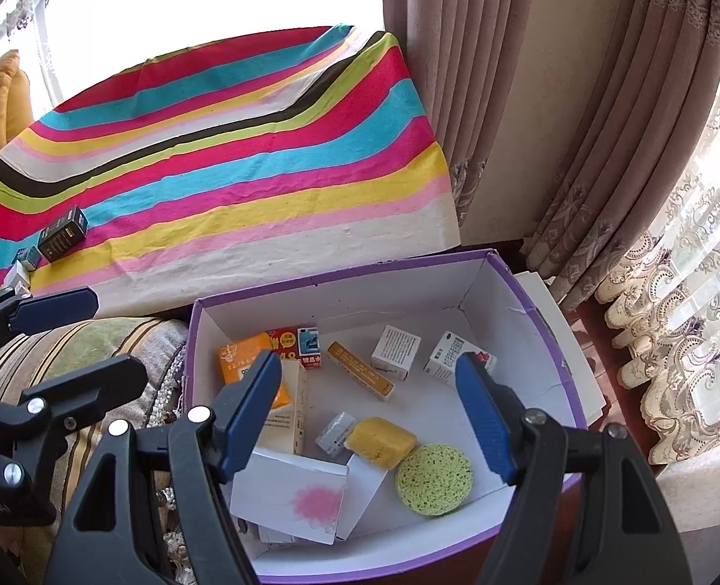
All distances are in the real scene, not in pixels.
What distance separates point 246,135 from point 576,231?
86.8cm

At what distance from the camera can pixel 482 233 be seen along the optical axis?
37.79 inches

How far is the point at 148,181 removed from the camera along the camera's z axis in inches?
14.09

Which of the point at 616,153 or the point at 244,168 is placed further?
the point at 616,153

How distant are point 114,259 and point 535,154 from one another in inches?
37.43

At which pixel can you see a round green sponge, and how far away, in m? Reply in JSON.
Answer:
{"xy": [434, 478], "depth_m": 0.257}

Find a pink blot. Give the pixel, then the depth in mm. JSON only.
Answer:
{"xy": [320, 506], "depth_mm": 191}

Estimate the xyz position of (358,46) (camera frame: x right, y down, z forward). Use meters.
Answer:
(-0.006, -0.420, 0.399)

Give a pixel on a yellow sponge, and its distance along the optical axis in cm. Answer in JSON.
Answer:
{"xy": [382, 440], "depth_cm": 23.2}

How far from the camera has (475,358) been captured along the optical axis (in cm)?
10.6

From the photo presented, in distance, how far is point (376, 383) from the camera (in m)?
0.29

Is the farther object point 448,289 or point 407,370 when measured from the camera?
point 448,289

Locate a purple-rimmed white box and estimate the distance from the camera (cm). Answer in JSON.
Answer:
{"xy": [528, 309], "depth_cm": 25.8}

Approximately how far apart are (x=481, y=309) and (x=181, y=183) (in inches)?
16.67

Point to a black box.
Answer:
(62, 234)

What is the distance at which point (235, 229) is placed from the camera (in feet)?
1.00

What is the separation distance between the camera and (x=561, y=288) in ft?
2.74

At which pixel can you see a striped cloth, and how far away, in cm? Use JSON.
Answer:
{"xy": [225, 162], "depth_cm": 37.6}

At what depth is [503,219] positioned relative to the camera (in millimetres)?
912

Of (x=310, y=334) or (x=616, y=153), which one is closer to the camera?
(x=310, y=334)

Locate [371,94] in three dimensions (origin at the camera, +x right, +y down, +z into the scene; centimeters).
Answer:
(1.5, -28.1, 36.9)

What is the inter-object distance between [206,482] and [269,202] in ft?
1.05

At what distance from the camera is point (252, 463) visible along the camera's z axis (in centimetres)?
20.3
